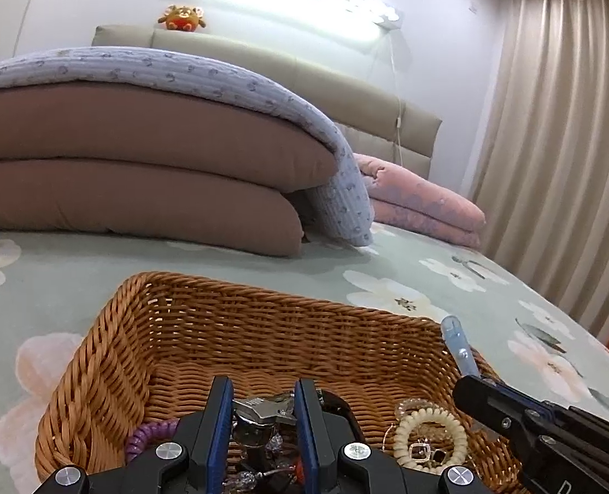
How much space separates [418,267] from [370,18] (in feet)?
5.428

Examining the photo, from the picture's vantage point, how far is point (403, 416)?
20.6 cm

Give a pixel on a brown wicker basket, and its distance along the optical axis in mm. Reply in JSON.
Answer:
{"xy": [142, 362], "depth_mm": 195}

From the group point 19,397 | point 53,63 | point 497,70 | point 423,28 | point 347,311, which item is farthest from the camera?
point 497,70

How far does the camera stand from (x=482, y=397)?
0.454ft

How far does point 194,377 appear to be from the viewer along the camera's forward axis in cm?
21.2

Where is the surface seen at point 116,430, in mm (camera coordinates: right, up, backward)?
(-92, -88, -128)

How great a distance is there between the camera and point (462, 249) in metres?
1.303

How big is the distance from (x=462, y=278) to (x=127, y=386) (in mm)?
845

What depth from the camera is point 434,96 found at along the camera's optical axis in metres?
1.923

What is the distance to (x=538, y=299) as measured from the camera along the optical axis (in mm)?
976

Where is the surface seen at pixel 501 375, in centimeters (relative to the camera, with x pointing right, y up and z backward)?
(26.5, -15.6, -36.6)

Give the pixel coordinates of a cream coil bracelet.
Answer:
(432, 427)

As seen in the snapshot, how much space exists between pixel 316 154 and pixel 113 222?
32.5 centimetres

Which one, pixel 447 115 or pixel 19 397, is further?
pixel 447 115

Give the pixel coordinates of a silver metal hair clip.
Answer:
(260,408)

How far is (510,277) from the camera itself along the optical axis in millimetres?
1140

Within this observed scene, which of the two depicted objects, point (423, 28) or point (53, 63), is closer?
point (53, 63)

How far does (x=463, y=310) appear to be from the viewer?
22.15 inches

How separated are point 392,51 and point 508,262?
4.648 feet
